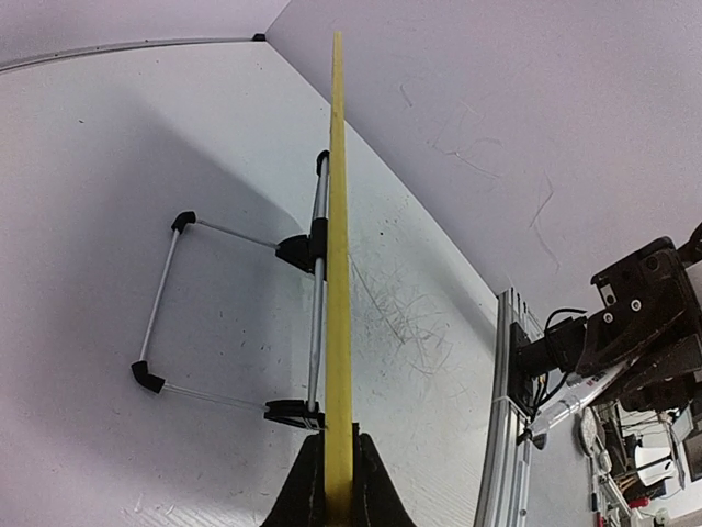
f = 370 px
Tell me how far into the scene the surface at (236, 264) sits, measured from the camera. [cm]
33.1 centimeters

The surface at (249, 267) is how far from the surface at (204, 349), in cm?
9.8 centimeters

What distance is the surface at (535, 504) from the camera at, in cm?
43.1 centimeters

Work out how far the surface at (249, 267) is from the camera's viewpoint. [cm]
34.0 centimeters

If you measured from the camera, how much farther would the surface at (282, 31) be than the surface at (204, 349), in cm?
38.8 centimeters

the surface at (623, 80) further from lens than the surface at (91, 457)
yes

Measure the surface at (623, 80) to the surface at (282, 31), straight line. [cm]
65.5 centimeters

